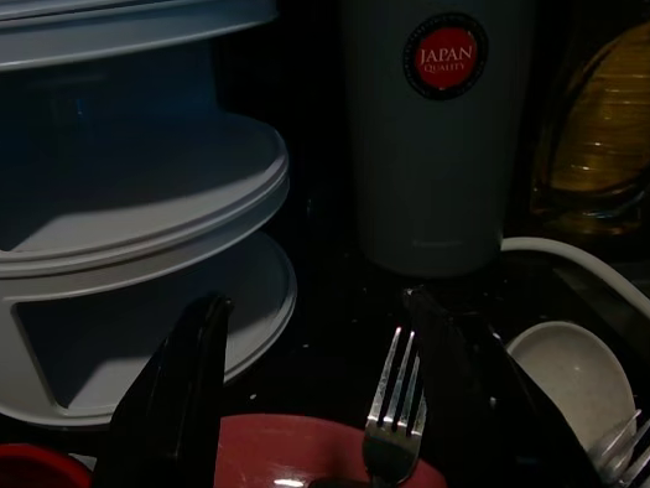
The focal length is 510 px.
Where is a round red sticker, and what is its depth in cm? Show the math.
Location: (445, 55)
Endpoints: (445, 14), (445, 98)
Apparent size = 98 - 14 = 84 px
Actual size ~ 4.5 cm
Distance from the camera = focal length * actual size / apparent size = 510 * 4.5 / 84 = 27.3 cm
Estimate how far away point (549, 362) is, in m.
0.230
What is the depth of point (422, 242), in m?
0.346
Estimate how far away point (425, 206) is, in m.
0.331
